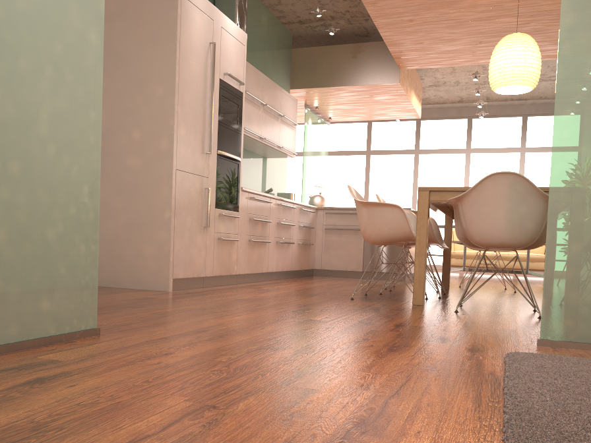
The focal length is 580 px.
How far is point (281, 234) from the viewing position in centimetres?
638

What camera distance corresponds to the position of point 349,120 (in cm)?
1040

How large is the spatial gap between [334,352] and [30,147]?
1214mm

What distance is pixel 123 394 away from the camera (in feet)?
4.39

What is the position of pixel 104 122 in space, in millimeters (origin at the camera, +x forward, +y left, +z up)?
(4505, 1456, 747)

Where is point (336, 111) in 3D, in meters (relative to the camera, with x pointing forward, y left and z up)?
(9.75, -0.67, 1.79)

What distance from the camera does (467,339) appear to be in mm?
2462

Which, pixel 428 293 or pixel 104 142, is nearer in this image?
pixel 104 142

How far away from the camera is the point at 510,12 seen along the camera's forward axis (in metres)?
6.08

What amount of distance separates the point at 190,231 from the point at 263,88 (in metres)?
2.69

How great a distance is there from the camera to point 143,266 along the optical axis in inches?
170

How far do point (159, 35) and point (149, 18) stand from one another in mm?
158

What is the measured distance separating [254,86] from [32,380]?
5.34 metres

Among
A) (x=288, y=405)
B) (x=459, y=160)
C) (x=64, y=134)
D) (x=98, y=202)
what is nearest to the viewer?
(x=288, y=405)

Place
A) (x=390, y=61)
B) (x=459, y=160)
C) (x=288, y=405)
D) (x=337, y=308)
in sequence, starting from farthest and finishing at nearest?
1. (x=459, y=160)
2. (x=390, y=61)
3. (x=337, y=308)
4. (x=288, y=405)

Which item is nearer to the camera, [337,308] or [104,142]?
[337,308]

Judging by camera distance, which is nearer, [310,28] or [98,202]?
[98,202]

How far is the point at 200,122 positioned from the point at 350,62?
164 inches

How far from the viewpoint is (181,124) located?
4.38 meters

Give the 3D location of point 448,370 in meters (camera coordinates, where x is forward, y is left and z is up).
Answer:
(1.79, -0.48, -0.46)

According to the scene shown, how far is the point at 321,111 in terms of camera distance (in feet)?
32.3

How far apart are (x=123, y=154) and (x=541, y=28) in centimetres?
467

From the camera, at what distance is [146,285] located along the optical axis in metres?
4.31
